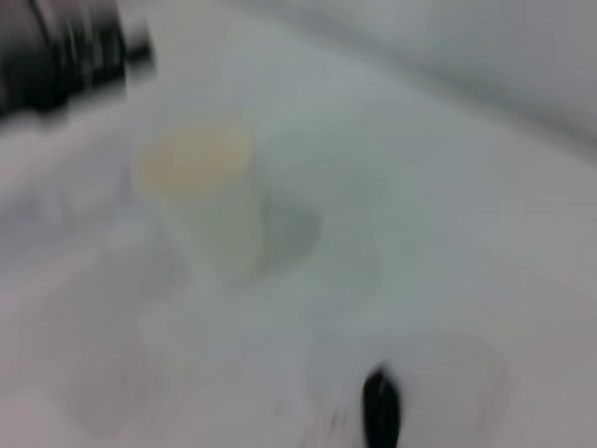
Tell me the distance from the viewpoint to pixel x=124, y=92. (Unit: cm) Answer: 57.2 cm
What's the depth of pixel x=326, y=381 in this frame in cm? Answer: 29.8 cm
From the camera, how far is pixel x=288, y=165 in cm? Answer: 43.7 cm
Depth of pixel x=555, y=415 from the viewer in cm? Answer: 26.6 cm
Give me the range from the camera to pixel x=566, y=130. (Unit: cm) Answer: 41.0 cm
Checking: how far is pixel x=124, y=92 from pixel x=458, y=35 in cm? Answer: 32.7 cm
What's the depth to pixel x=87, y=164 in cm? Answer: 48.6 cm
